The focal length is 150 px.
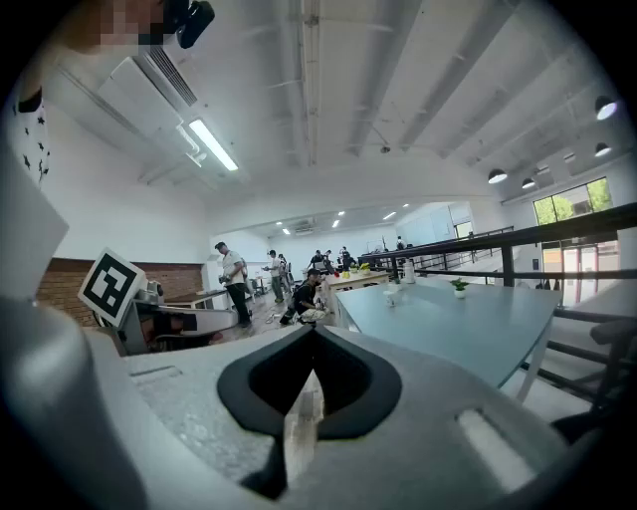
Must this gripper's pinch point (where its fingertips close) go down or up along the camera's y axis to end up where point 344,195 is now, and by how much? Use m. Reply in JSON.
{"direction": "up", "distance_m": 1.423}

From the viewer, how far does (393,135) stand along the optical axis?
2.914 meters

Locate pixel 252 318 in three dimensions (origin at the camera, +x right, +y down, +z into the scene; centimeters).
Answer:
(-149.7, 153.3, 322.1)

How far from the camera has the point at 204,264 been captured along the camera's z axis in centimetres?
328.2

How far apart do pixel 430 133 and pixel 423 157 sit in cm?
88.6

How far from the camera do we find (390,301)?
0.727m

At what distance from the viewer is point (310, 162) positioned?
3.252 metres

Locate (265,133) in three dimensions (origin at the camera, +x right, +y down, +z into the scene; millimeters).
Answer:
(-935, -2189, 2269)

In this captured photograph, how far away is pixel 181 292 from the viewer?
2494mm

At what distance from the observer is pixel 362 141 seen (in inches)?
112.93

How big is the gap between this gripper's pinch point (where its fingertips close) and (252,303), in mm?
5178

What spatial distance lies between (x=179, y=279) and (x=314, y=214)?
10.836 feet

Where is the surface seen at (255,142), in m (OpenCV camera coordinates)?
(-1.173, -2.124, 2.412)

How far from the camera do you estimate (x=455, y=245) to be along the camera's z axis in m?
0.876

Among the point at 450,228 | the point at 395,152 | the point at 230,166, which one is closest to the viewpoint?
the point at 230,166

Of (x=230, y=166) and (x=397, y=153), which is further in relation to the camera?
(x=397, y=153)

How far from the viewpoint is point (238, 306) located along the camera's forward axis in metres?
2.848

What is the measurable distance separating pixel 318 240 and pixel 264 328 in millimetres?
3574

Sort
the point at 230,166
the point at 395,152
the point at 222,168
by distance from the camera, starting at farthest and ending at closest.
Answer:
the point at 395,152
the point at 222,168
the point at 230,166

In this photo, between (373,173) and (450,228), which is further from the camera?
(450,228)

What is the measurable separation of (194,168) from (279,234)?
11.223 feet

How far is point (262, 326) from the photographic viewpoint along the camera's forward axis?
2679 mm

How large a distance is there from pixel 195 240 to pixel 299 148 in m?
3.168

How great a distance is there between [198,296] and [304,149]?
12.134 ft

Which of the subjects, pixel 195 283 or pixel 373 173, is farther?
pixel 373 173

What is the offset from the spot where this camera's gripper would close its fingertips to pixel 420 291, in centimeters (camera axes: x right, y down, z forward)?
(68.0, 19.5, 73.6)

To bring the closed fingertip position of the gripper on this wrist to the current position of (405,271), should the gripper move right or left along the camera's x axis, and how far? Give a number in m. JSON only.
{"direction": "right", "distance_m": 0.739}
